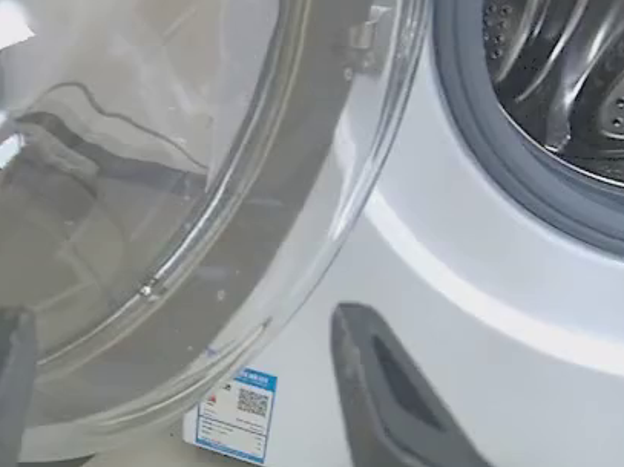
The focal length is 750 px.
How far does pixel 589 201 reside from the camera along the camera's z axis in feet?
1.708

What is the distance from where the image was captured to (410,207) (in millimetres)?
546

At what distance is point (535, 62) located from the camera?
0.851m

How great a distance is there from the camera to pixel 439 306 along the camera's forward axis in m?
0.560

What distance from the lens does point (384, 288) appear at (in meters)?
0.558

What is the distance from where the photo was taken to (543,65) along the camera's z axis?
0.850 meters

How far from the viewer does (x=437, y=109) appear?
0.513 m

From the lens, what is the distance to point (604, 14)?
2.664 feet

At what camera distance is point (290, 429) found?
0.654 m
